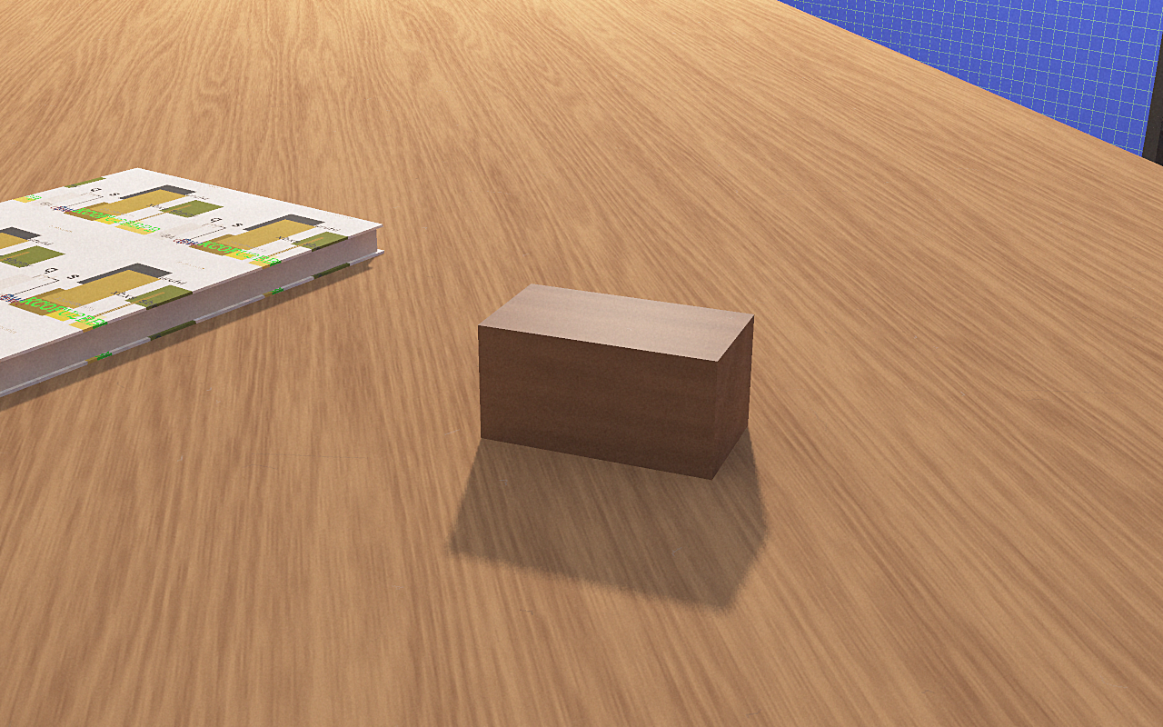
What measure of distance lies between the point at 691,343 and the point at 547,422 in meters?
0.044

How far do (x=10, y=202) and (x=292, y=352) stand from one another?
7.25 inches

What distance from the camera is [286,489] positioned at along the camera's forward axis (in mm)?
338

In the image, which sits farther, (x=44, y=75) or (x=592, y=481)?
(x=44, y=75)

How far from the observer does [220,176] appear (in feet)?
2.003

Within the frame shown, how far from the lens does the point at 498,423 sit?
0.361 metres

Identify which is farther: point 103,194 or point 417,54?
point 417,54

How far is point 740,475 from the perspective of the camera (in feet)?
1.133

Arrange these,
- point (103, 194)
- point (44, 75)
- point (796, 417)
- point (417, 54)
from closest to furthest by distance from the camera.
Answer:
point (796, 417)
point (103, 194)
point (44, 75)
point (417, 54)

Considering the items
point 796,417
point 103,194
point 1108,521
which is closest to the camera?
point 1108,521

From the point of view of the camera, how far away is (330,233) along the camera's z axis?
0.496 m

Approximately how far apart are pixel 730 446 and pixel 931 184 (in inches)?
11.44

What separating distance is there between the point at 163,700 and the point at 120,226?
283 millimetres

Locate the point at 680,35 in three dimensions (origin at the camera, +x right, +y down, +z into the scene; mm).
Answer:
(70, -234, 967)

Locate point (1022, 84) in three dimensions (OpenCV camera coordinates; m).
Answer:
(0.933, -0.589, 2.862)

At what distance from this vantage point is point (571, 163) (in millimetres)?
635

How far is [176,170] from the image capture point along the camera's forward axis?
62.0cm

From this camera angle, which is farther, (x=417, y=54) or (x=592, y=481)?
(x=417, y=54)

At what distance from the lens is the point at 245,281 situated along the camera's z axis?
18.03 inches

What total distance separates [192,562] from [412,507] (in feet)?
0.175

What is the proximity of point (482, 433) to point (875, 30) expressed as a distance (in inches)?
117.85

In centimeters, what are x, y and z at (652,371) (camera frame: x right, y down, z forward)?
(1.8, 0.2, 33.8)

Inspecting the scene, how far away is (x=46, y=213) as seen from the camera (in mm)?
518
